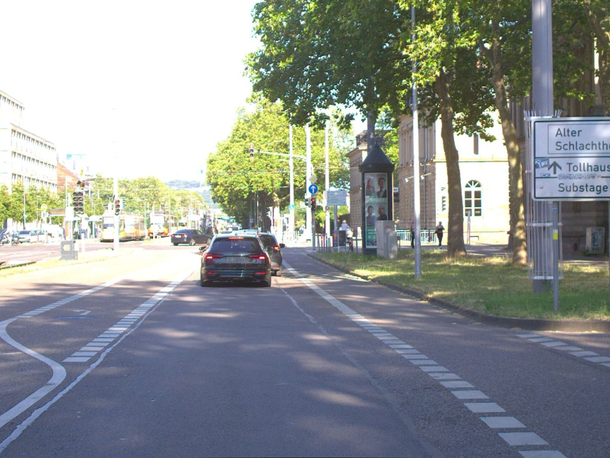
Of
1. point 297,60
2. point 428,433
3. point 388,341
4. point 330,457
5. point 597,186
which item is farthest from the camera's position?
point 297,60

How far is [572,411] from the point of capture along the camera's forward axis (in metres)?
9.85

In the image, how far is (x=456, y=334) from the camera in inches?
715

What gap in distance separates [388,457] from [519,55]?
3999cm

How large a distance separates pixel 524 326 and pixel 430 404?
9.05 m

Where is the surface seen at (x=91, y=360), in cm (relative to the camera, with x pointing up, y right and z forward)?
(-140, -228, 1397)

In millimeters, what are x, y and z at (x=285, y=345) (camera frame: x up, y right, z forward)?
(-1414, -241, 15913)

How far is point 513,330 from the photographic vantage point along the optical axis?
19212 mm

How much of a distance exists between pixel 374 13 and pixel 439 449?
3040 centimetres

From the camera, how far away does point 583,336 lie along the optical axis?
56.5 ft

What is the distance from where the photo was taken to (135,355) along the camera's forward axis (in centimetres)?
1465

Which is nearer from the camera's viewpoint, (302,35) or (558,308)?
(558,308)

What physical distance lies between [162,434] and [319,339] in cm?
818

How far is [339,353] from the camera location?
1506 centimetres

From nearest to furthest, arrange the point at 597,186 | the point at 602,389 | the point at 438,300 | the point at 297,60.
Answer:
the point at 602,389, the point at 597,186, the point at 438,300, the point at 297,60

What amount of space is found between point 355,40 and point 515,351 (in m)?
33.8

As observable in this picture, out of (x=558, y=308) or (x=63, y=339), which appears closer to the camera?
(x=63, y=339)

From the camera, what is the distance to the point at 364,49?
47195mm

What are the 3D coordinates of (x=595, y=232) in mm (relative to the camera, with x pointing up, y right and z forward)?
(-141, 11613, 52308)

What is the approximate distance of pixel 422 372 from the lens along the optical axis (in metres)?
12.7

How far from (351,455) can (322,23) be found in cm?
3841

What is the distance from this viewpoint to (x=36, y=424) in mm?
9300

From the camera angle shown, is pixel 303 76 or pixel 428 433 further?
pixel 303 76
